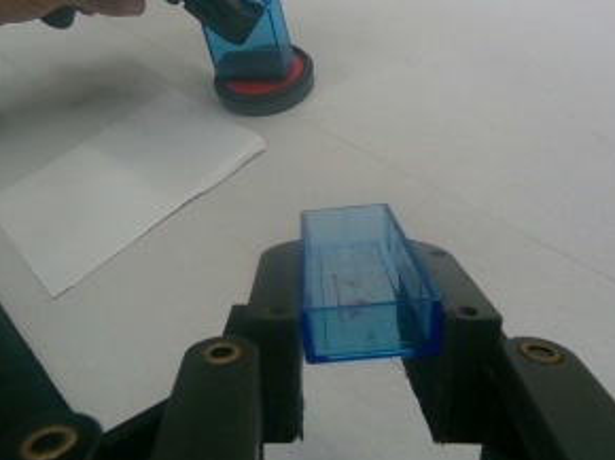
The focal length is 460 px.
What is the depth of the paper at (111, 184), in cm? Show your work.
Real size: about 14.6 cm
Edge pixels: (19, 249), (213, 113)
Size in the image = sqrt((213 - 19)^2 + (249 - 113)^2) = 237 px
Distance = focal length * real size / size in the image = 460 * 14.6 / 237 = 28.3 cm
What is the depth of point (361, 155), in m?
0.270
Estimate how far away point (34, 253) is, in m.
0.257
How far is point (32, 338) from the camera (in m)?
0.224
